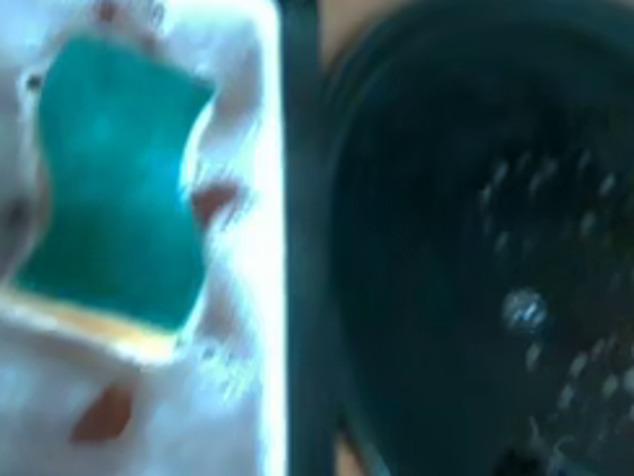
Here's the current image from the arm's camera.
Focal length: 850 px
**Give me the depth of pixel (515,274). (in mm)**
420mm from the camera.

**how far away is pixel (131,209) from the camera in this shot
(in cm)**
Roughly 31.1cm from the viewpoint.

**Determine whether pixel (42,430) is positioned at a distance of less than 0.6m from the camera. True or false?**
true

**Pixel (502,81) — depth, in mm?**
Maybe 469mm.

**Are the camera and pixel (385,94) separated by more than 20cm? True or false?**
true

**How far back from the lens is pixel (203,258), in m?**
0.321m or so.

